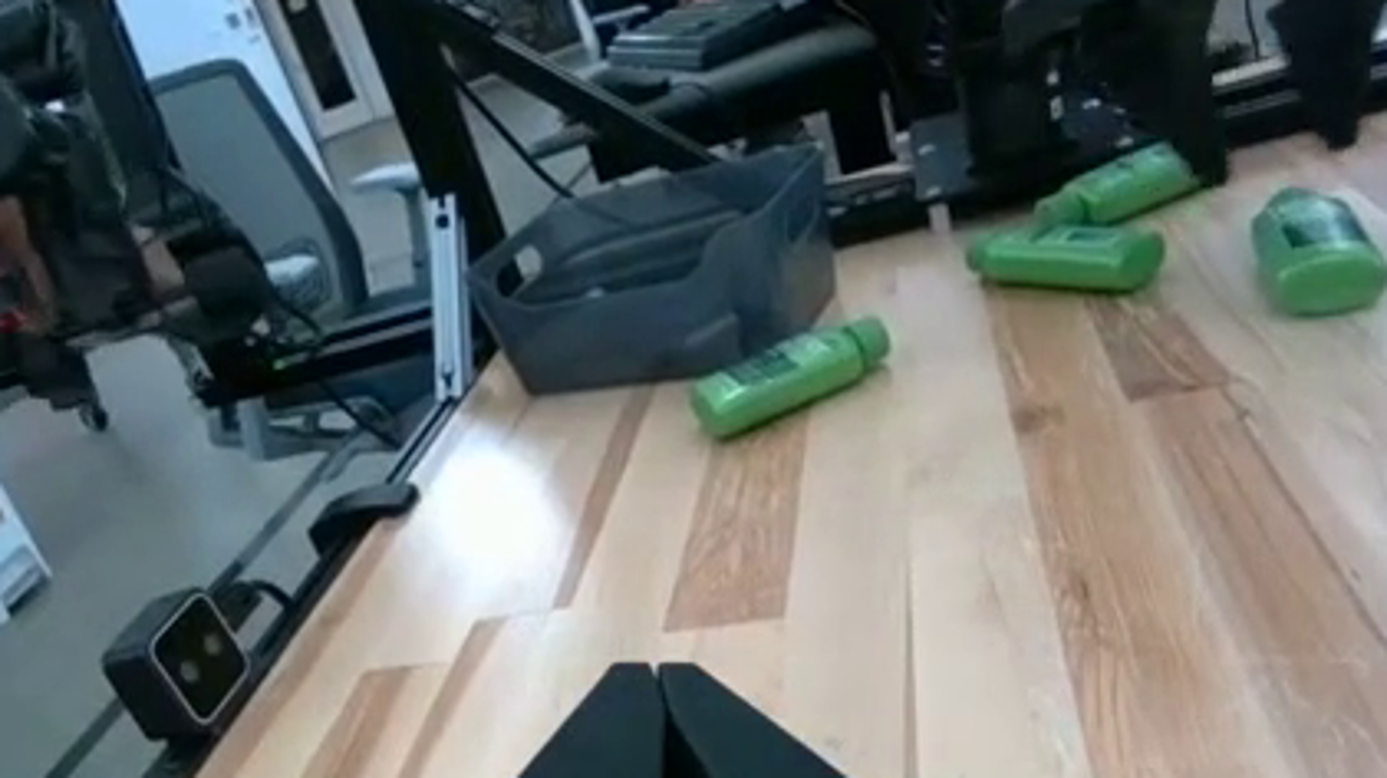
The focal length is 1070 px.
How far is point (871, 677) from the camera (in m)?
0.343
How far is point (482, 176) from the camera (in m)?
0.760
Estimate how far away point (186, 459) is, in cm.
359.6
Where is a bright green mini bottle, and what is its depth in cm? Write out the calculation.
Location: (828, 357)
Opposite edges: (696, 417), (889, 331)
Apparent size = sqrt((889 - 696)^2 + (417 - 331)^2) = 211 px
Real size ≈ 10.6 cm
Depth = focal length * real size / apparent size = 1070 * 10.6 / 211 = 53.8 cm
